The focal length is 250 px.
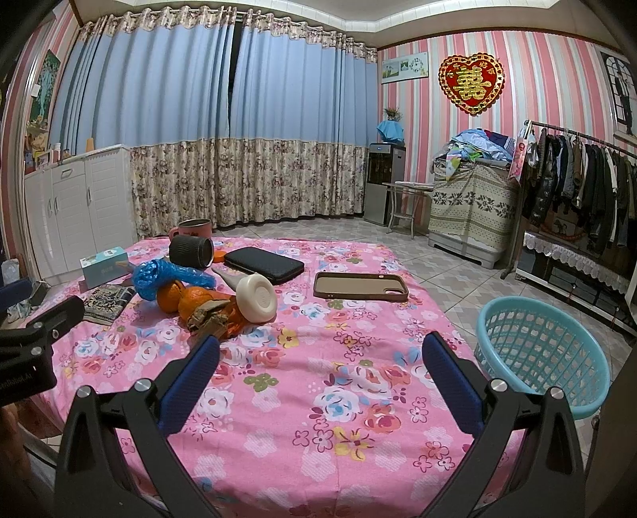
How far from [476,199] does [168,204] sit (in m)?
2.819

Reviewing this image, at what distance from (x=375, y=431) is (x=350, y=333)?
124 mm

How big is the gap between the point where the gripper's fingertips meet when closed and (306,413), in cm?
10.1

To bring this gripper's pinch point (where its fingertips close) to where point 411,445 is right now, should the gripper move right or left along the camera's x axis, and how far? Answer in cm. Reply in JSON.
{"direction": "right", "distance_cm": 7.1}

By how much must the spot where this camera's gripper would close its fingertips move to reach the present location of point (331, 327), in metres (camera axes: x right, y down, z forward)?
(0.014, 0.043, 0.157)

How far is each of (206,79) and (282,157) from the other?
4.089 ft

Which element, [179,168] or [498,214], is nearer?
[498,214]

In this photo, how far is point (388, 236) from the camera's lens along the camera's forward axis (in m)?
2.466

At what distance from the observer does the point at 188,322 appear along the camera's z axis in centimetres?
23.7

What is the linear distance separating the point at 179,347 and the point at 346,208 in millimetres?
3058

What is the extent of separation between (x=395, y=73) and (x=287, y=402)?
363.8cm

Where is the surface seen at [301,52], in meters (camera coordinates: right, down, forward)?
(-0.215, -2.436, 2.091)

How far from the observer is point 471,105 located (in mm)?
1835

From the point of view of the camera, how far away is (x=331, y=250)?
0.549 meters

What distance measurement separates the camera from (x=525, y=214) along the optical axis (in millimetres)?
1542

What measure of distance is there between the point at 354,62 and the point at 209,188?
2.500 metres

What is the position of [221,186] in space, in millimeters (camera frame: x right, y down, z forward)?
(-979, -747, 2239)

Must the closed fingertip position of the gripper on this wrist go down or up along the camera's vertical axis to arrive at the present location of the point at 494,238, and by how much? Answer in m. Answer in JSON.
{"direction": "up", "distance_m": 0.228}

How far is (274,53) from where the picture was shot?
1949 mm

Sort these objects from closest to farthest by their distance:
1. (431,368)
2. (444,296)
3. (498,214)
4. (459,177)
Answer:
1. (431,368)
2. (444,296)
3. (498,214)
4. (459,177)

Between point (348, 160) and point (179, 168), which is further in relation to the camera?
point (348, 160)

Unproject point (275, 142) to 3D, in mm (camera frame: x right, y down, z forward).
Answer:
(-475, -1288, 2411)

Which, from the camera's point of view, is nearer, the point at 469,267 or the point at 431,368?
the point at 431,368

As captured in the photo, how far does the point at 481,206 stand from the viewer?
1.704 m

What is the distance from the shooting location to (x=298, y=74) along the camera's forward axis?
220.2 cm

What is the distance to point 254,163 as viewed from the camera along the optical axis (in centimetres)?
238.1

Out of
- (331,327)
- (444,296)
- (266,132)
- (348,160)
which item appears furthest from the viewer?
(348,160)
